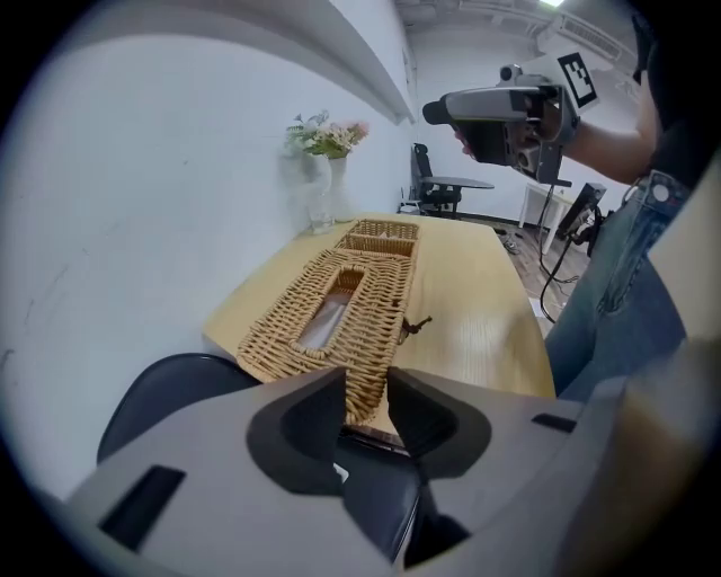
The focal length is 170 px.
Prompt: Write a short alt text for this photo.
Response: Gripper facing a wicker tissue box on a wooden table

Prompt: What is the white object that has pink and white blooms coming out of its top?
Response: It is a white vase with flowers in it.

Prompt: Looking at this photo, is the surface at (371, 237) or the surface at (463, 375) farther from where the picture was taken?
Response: the surface at (371, 237)

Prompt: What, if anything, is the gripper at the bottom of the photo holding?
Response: Nothing that can be seen

